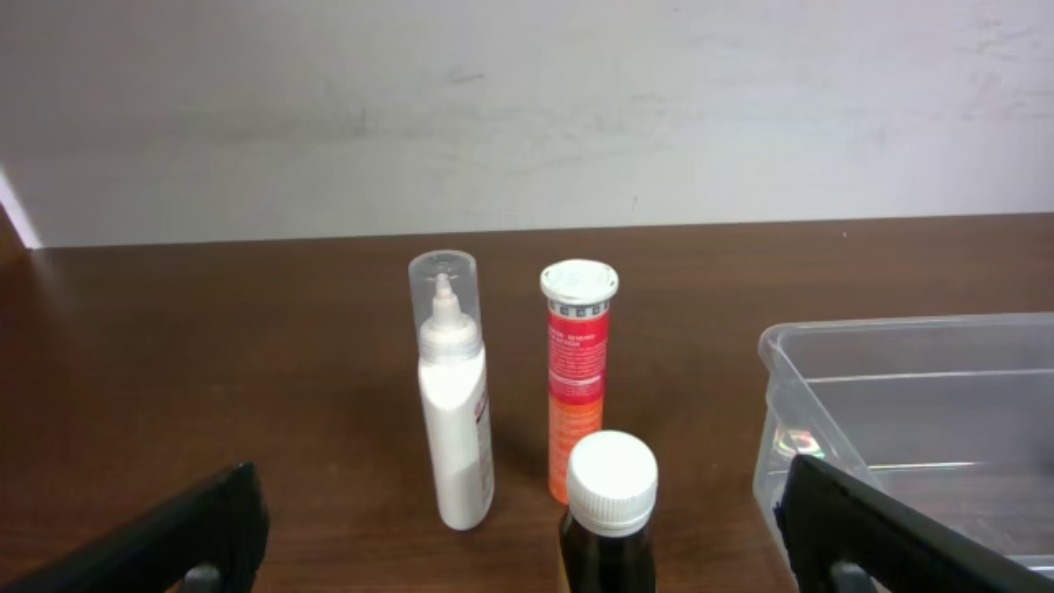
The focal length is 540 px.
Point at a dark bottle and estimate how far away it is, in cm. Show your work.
Pixel: (613, 470)
Opposite edges: (567, 511), (649, 513)
Apparent span = √((649 - 567)² + (513 - 511)²) = 82 px
Physical span ≈ 2.7 cm
Distance from the camera = focal length · physical span / apparent span = 540 · 2.7 / 82 = 17.8 cm
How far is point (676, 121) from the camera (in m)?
0.57
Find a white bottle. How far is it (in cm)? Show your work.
Pixel: (452, 364)
Opposite edges: (421, 393), (485, 389)
Apparent span = √((485 - 421)² + (393 - 389)²) = 64 px
Physical span ≈ 2.9 cm
Distance from the camera = focal length · physical span / apparent span = 540 · 2.9 / 64 = 24.5 cm
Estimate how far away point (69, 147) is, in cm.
56.8
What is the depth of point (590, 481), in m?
0.17
